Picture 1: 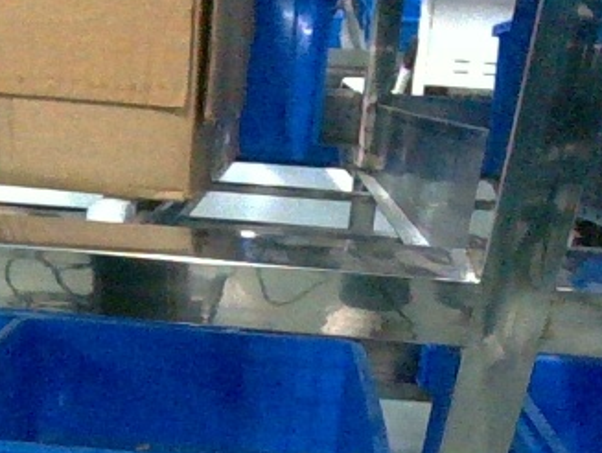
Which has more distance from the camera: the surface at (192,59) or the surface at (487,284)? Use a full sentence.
Comparing the surface at (192,59) and the surface at (487,284), the more distant object is the surface at (192,59).
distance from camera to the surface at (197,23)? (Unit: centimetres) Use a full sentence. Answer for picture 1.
Seen from the camera, the surface at (197,23) lies at a depth of 41.0 cm.
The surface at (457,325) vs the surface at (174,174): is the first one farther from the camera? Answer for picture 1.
Nope.
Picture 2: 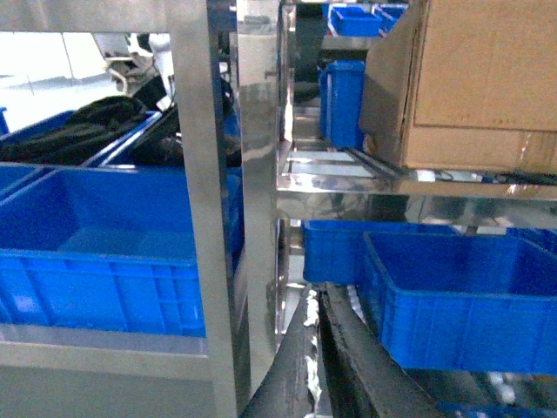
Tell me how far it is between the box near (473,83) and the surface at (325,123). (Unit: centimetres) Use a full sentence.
distance from the box near (473,83) to the surface at (325,123) is roughly 53.9 cm
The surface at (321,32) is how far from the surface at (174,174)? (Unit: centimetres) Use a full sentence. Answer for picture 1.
Between the surface at (174,174) and the surface at (321,32), the distance is 37.2 cm.
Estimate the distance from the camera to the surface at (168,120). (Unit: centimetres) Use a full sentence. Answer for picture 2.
The z-distance from the camera to the surface at (168,120) is 89.2 cm.
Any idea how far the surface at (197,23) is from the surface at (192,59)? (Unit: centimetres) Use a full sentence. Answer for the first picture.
In the real scene, the surface at (197,23) and the surface at (192,59) are separated by 1.9 cm, point to point.
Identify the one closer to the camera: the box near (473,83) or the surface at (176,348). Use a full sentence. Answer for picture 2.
Out of the box near (473,83) and the surface at (176,348), closest to the camera is the box near (473,83).
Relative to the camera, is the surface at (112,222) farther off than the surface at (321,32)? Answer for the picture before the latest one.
Nope.
